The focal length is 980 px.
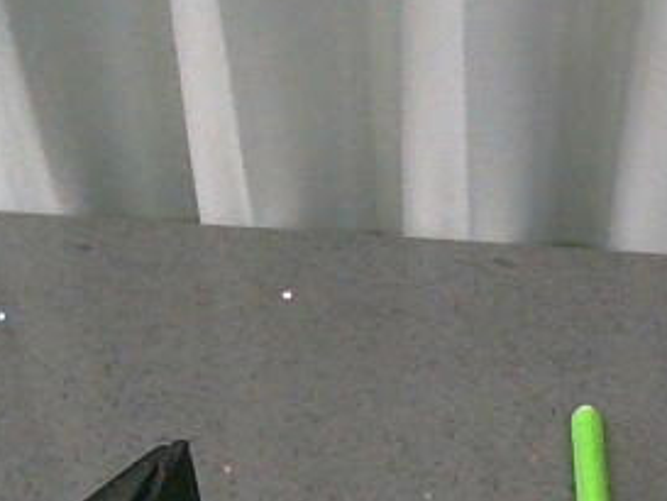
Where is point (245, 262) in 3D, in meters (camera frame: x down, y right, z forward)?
(0.009, -0.056, 0.665)

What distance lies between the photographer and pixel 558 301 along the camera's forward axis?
23.75 inches

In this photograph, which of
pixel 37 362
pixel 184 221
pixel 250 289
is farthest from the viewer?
pixel 184 221

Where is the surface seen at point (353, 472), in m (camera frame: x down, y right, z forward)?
(0.109, 0.010, 0.482)

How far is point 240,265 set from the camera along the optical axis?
2.173ft

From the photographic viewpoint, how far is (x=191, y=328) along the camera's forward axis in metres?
0.599

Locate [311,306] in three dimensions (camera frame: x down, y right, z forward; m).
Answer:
(0.035, -0.012, 0.613)

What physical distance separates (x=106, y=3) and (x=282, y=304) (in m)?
0.233

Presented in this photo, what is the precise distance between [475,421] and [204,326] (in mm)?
181

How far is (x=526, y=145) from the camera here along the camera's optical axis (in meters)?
0.643

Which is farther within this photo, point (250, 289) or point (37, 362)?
point (250, 289)

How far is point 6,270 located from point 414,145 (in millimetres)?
276

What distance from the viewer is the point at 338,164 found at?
0.709m

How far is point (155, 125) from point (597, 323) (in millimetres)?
342

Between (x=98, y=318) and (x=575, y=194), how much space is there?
328 mm

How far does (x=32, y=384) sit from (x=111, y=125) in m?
0.229

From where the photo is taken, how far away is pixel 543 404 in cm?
51.7

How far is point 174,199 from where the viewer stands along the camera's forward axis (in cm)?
74.5

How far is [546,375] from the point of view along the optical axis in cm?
53.8

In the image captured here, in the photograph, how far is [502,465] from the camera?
0.478 m

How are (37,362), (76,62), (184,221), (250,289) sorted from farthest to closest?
(184,221), (76,62), (250,289), (37,362)

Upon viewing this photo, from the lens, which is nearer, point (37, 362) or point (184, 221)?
point (37, 362)
